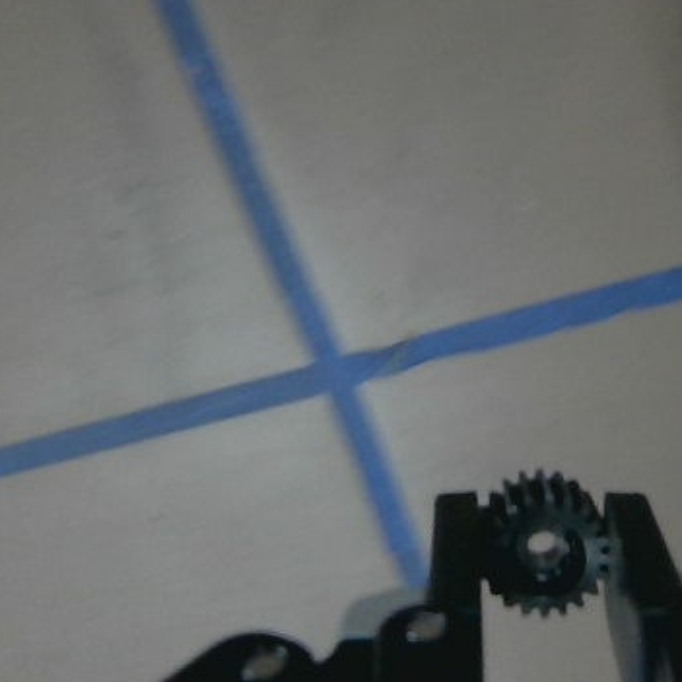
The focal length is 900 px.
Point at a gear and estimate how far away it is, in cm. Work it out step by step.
Location: (550, 550)
Edges: (488, 546), (607, 539)
Size in the image = sqrt((607 - 488)^2 + (546 - 539)^2) = 119 px
Actual size: about 1.8 cm
Depth = focal length * actual size / size in the image = 900 * 1.8 / 119 = 13.6 cm
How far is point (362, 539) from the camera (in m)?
0.282
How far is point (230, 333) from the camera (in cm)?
26.6
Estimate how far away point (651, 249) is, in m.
0.247
